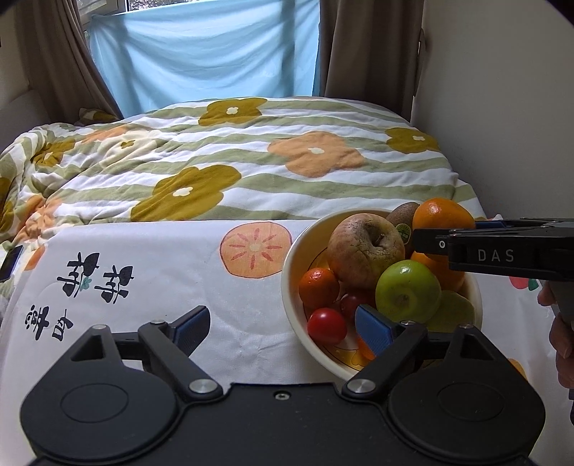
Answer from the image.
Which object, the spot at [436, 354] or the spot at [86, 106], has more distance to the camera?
The spot at [86, 106]
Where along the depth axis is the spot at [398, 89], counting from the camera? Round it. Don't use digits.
One hundred thirteen centimetres
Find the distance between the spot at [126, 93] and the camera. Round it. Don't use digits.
One hundred eighteen centimetres
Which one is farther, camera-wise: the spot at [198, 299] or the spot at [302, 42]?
The spot at [302, 42]
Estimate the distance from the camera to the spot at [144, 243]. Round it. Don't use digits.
Thirty centimetres
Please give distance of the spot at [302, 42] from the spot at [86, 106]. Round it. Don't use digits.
One hundred thirty-two centimetres
